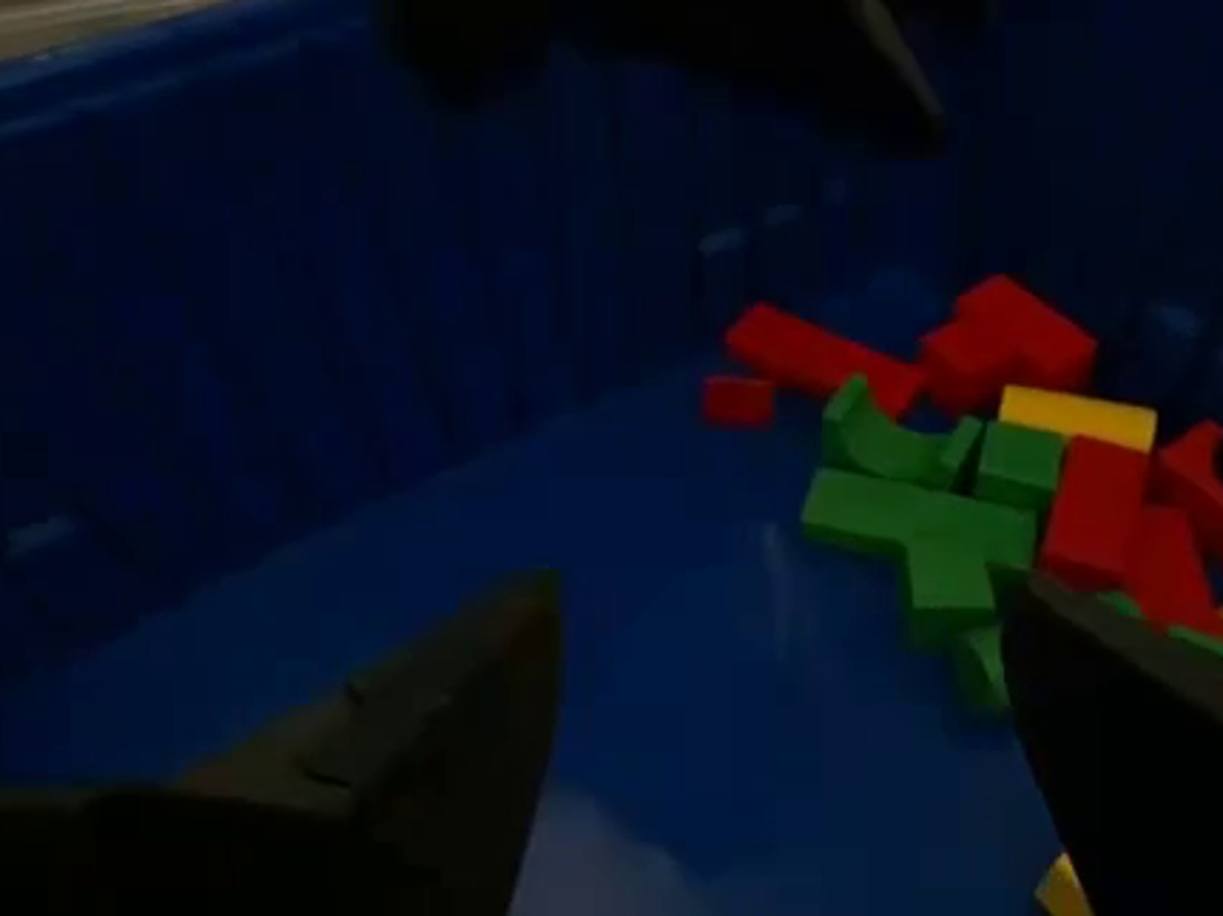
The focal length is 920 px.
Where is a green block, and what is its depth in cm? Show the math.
Location: (1022, 453)
Endpoints: (979, 456), (1059, 476)
Apparent size = √((1059 − 979)² + (476 − 456)²) = 82 px
Actual size ≈ 3.1 cm
Depth = focal length × actual size ÷ apparent size = 920 × 3.1 ÷ 82 = 34.8 cm
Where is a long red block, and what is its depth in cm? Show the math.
Location: (783, 345)
Endpoints: (732, 326), (910, 402)
Apparent size = √((910 − 732)² + (402 − 326)²) = 194 px
Actual size ≈ 9.0 cm
Depth = focal length × actual size ÷ apparent size = 920 × 9.0 ÷ 194 = 42.7 cm
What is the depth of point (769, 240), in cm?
42.3
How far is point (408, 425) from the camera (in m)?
0.37
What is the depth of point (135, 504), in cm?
32.7
